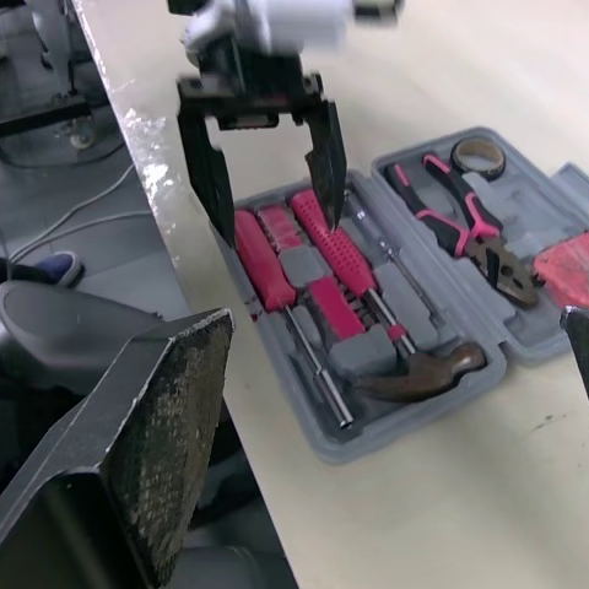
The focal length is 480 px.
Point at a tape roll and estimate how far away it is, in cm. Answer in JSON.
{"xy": [482, 156], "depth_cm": 38.2}
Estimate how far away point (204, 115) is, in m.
0.254
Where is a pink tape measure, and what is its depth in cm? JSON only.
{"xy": [585, 269], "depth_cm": 30.8}
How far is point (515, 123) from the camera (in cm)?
43.5
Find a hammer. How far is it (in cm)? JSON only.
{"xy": [421, 376], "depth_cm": 26.5}
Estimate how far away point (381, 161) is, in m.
0.369
